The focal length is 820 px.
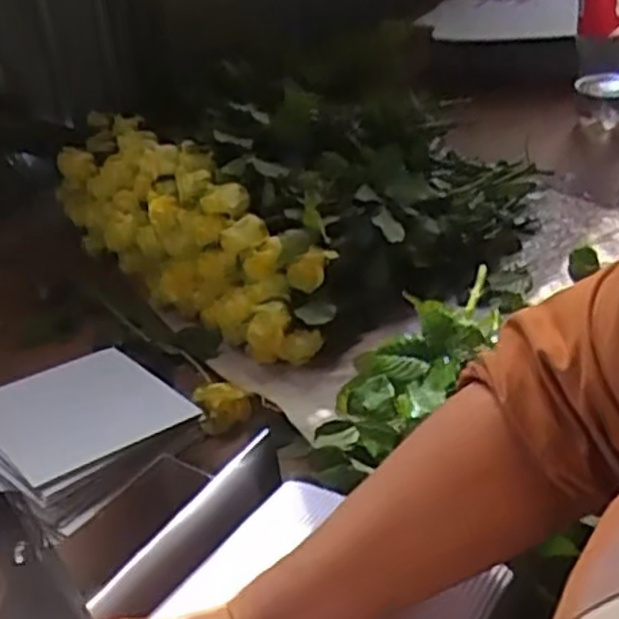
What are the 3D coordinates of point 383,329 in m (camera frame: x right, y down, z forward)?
(0.081, 0.022, 0.910)

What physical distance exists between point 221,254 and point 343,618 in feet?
1.793

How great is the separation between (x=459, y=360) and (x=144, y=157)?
0.511 m

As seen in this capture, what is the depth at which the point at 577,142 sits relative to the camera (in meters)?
1.276

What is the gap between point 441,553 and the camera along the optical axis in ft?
1.268

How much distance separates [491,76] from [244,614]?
108.5cm

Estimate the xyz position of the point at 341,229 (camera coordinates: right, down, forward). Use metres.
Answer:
(0.035, -0.087, 0.893)

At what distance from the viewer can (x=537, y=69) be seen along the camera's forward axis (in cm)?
131.0

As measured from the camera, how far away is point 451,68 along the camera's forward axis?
4.309 ft

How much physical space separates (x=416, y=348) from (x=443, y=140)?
0.634 metres

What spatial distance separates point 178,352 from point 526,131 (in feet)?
2.252

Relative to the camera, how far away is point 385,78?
1469 millimetres

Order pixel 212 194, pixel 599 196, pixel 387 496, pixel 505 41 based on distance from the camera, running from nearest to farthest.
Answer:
pixel 387 496, pixel 212 194, pixel 599 196, pixel 505 41

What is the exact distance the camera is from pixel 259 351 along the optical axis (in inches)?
33.63

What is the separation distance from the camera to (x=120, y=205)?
984mm

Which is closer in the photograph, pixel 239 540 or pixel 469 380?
pixel 469 380

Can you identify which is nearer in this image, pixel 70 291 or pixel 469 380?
pixel 469 380

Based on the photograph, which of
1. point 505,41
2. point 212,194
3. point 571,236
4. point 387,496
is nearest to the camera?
point 387,496

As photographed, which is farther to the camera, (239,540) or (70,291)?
(70,291)

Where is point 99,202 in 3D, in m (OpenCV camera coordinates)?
(-0.281, -0.142, 1.084)

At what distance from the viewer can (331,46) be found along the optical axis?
125.3 cm

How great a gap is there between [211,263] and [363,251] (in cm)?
16.6

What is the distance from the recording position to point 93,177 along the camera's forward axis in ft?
3.638
